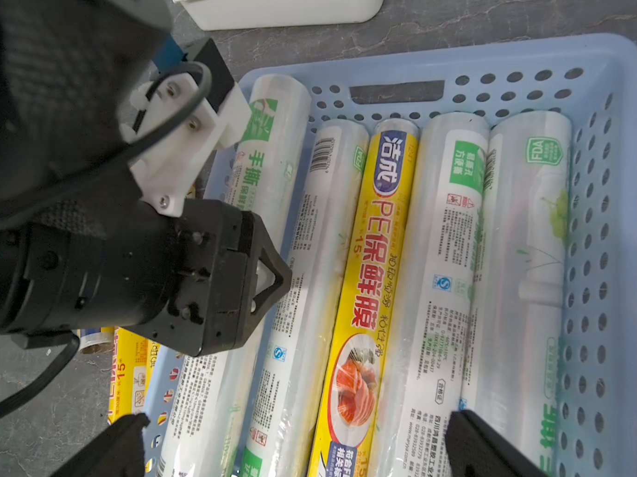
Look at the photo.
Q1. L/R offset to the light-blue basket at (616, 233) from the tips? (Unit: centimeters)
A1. 15.9 centimetres right

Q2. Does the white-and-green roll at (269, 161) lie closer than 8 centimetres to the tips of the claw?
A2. no

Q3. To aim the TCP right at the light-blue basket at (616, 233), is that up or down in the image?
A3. up

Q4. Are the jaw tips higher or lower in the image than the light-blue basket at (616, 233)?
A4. lower

